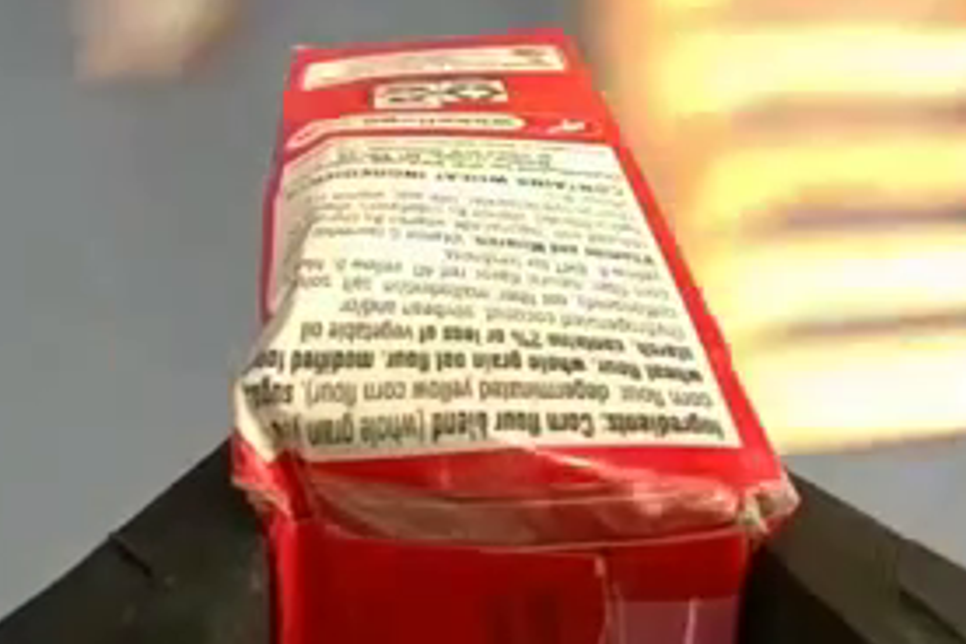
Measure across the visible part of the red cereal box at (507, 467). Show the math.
Real size ≈ 3.7 cm
Edge pixels: (232, 467), (782, 467)
Size in the image = 782 − 232 = 550 px
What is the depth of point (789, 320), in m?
0.28
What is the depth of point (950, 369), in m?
0.28
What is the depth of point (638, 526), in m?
0.07
